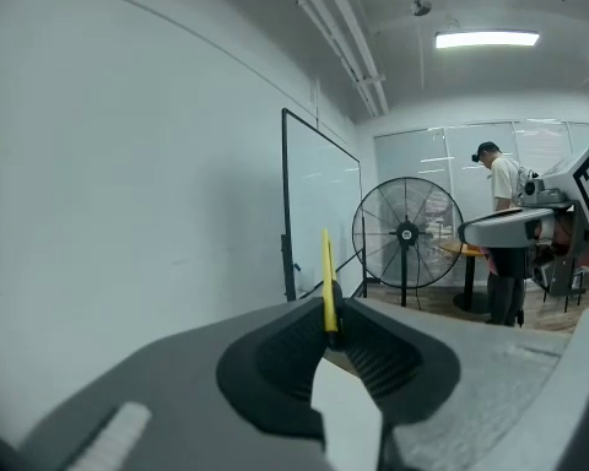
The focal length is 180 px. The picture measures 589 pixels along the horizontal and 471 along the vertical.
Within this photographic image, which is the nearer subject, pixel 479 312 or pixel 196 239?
pixel 196 239

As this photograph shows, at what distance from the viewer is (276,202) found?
3.785 ft

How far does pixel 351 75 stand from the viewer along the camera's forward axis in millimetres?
1401

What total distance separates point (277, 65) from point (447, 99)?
2.360 metres

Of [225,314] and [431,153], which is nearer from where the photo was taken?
[225,314]

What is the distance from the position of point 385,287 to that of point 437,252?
1639mm

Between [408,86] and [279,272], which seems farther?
[408,86]

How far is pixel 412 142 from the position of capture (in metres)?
1.995

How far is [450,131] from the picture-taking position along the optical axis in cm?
166.0

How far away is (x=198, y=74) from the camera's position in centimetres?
64.3

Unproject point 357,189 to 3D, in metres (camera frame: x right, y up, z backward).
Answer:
(0.571, 0.415, -1.575)

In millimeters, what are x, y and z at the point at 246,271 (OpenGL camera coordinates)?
(-252, -189, -976)

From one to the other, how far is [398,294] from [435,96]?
112.21 inches

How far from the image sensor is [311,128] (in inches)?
35.28

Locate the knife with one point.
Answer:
[328,282]

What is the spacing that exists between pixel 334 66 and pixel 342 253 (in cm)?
240.9

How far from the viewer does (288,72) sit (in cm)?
116.1

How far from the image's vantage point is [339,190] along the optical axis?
3.994 ft
